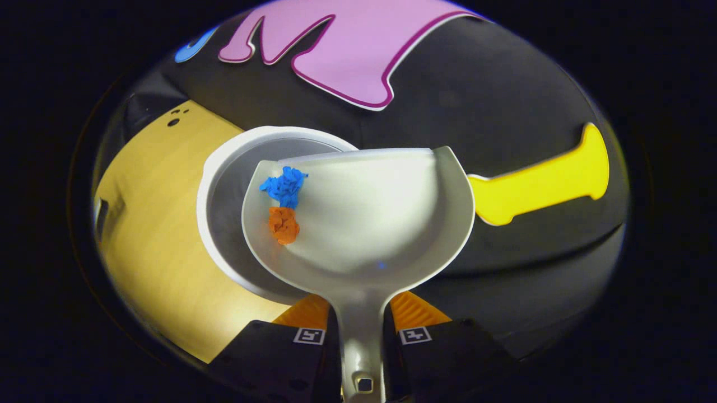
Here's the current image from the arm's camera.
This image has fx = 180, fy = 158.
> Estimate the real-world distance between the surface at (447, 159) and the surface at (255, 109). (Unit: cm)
35.0 centimeters
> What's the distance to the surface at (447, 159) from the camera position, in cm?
15.5 centimeters
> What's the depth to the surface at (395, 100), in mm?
176 millimeters
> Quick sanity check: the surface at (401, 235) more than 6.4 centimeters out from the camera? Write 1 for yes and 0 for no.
1
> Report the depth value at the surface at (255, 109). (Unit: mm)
261 millimeters
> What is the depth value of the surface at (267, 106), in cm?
24.3 centimeters
